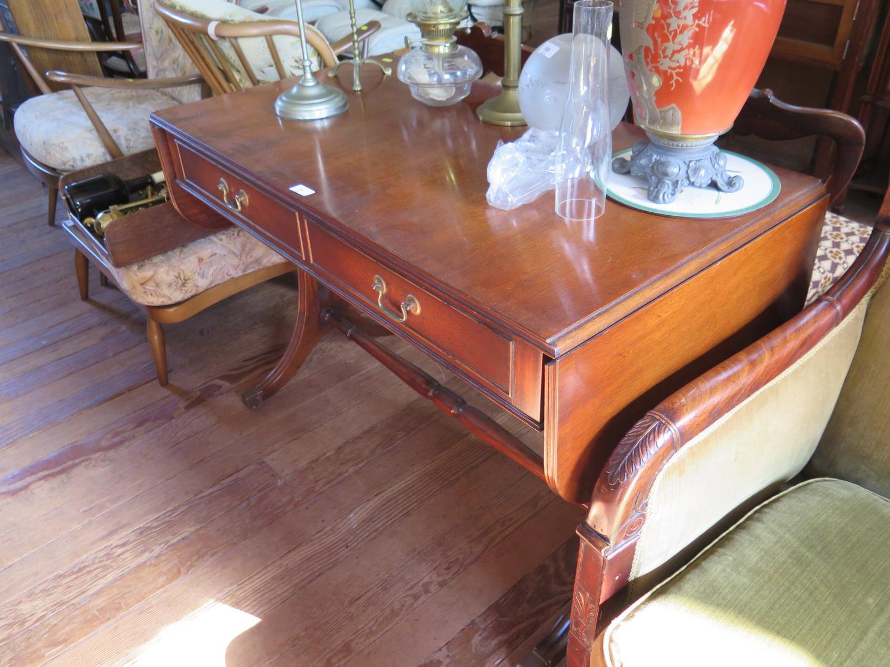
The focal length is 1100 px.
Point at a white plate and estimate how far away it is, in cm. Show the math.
Pixel: (702, 197)
Endpoints: (610, 195), (781, 188)
Apparent span = √((781 - 610)² + (195 - 188)²) = 171 px
Actual span ≈ 26.2 cm
Depth = focal length × actual span / apparent span = 1100 × 26.2 / 171 = 168.5 cm
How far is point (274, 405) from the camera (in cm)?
262.6
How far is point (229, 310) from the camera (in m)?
3.06
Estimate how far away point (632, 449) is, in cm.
143.3
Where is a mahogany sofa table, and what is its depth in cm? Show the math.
Pixel: (488, 261)
Endpoints: (162, 160), (760, 336)
Apparent span = √((760 - 162)² + (336 - 160)²) = 623 px
Actual span ≈ 93.8 cm
Depth = focal length × actual span / apparent span = 1100 × 93.8 / 623 = 165.6 cm
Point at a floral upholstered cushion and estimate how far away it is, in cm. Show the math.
Pixel: (194, 268)
Endpoints: (121, 287), (270, 248)
Apparent span = √((270 - 121)² + (287 - 248)²) = 154 px
Actual span ≈ 36.1 cm
Depth = focal length × actual span / apparent span = 1100 × 36.1 / 154 = 257.9 cm
